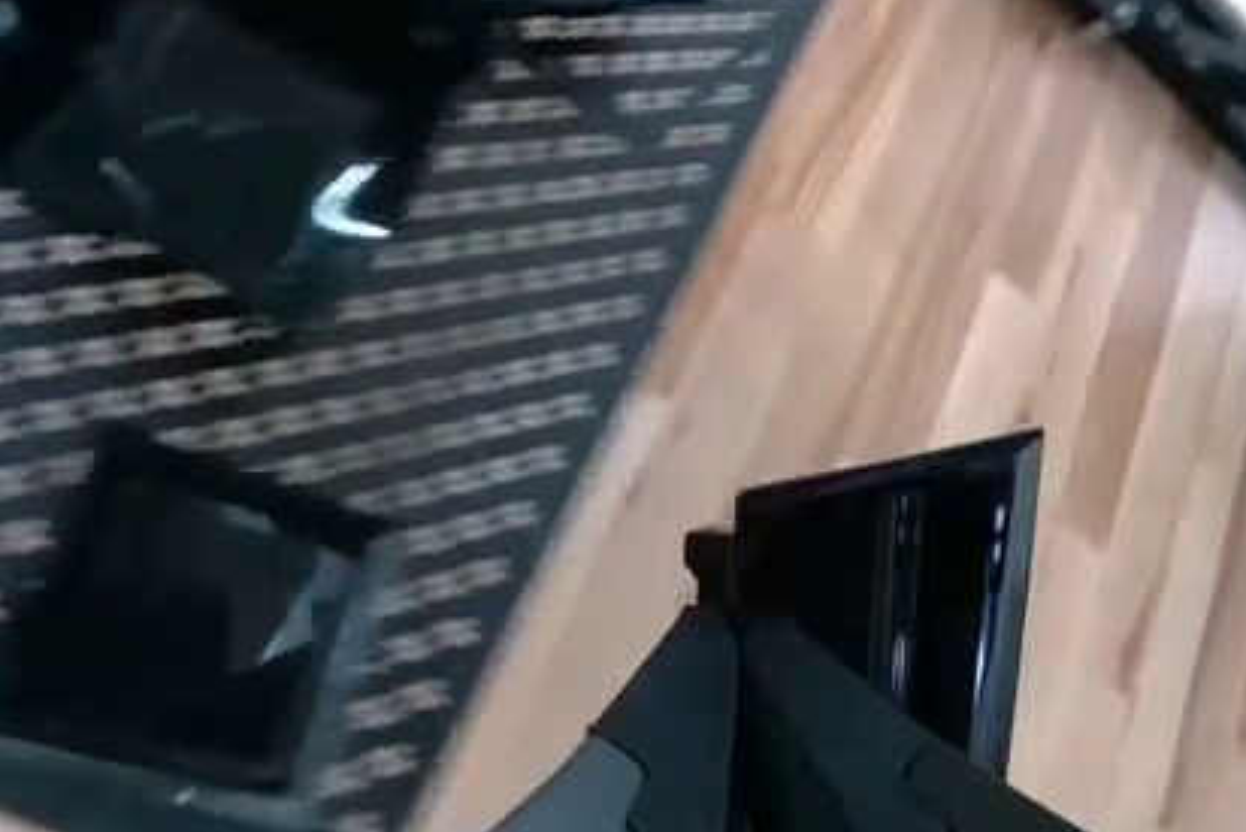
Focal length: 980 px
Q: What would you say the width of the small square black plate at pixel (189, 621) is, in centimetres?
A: about 5.7 cm
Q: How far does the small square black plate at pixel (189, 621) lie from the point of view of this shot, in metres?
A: about 0.200 m
